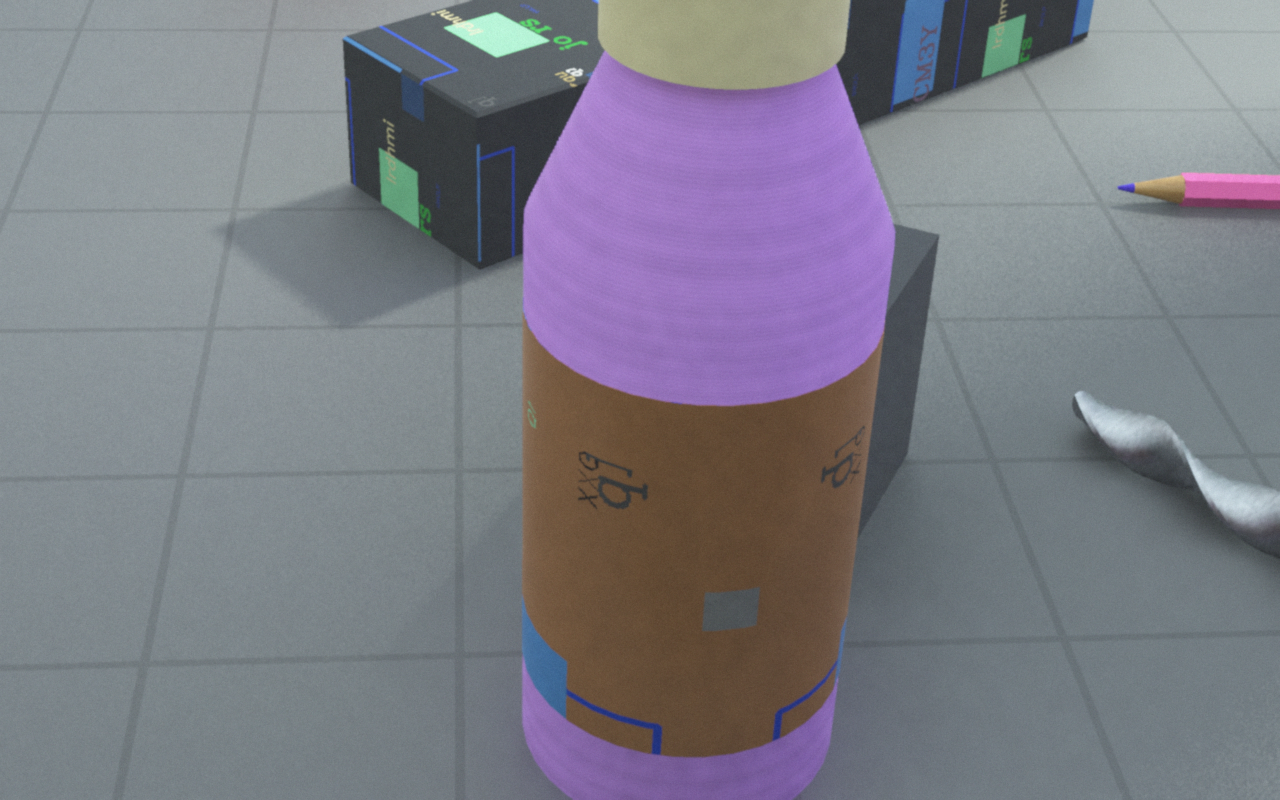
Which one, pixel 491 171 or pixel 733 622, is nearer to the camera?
pixel 733 622

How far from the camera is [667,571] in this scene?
0.244m

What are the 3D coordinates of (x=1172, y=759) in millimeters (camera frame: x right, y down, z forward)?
(81, 55, 287)

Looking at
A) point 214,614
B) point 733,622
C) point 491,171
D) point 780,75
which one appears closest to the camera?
point 780,75

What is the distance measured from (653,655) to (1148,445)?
13.1cm

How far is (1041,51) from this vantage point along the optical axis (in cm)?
50.2

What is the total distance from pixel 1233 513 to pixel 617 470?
0.141m

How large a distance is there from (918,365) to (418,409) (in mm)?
94

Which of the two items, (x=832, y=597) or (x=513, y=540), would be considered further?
(x=513, y=540)

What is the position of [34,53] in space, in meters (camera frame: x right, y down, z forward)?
(-0.155, -0.089, 0.482)

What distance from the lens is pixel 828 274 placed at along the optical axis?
0.225 m

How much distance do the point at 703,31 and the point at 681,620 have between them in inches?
3.14

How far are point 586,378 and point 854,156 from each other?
0.140 ft

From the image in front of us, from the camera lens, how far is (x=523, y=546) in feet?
0.876

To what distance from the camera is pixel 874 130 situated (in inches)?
18.21

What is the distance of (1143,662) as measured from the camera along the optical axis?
1.001 ft

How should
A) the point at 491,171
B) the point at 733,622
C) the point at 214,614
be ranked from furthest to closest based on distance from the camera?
the point at 491,171 > the point at 214,614 > the point at 733,622

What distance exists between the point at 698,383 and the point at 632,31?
4.3 centimetres

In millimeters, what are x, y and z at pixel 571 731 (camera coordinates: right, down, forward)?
(-10, 47, 268)

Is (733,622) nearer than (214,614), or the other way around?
(733,622)

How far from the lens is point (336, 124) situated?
454 millimetres

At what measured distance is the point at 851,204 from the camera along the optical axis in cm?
22.8

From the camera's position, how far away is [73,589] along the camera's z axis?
1.017 ft
